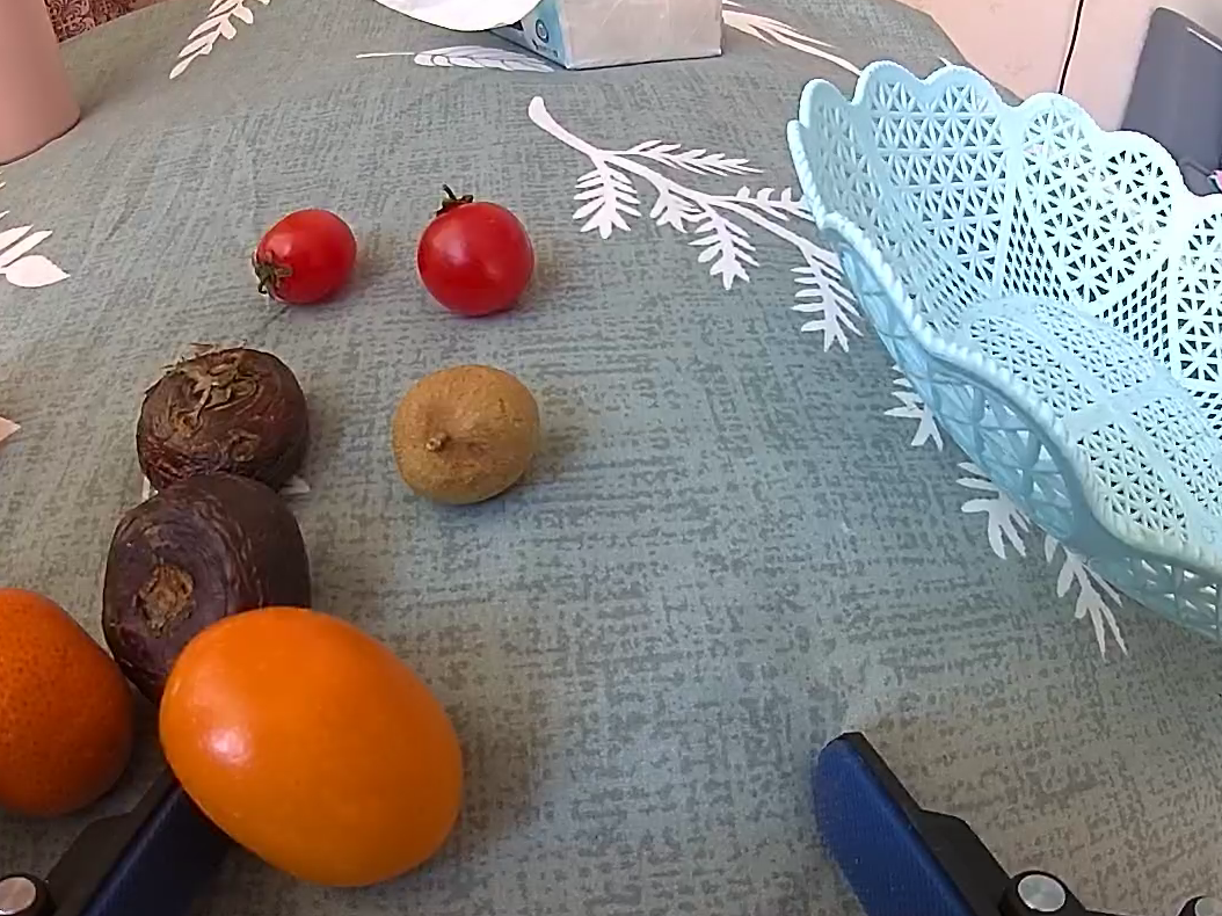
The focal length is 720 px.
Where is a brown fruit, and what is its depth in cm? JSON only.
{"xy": [464, 431], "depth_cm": 12.7}
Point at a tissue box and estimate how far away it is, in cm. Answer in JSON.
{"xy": [644, 13], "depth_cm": 26.1}
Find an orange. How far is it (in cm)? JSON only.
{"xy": [296, 729], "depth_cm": 8.2}
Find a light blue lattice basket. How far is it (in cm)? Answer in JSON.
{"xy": [1114, 342], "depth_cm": 16.3}
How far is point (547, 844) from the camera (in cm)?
10.3
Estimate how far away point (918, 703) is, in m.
0.112
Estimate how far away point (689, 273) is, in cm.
18.2
